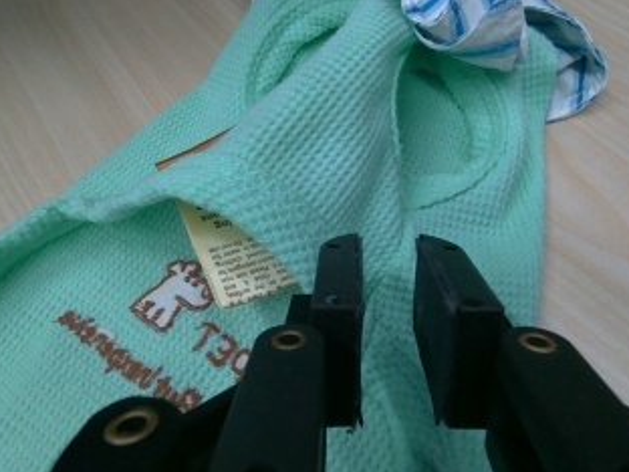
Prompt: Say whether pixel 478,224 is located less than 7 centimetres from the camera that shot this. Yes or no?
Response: no

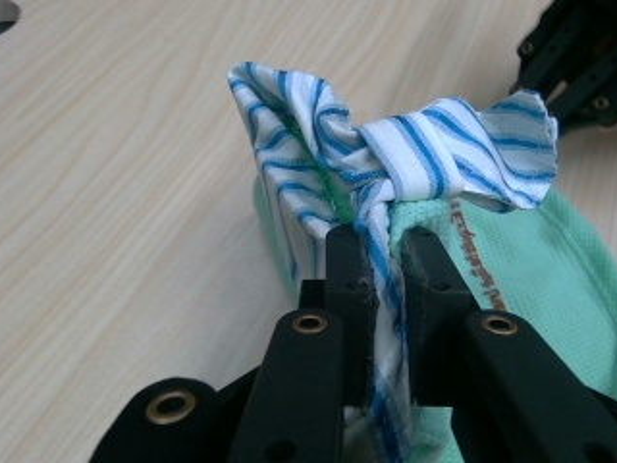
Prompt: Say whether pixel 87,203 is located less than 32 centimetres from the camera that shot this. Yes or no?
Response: yes

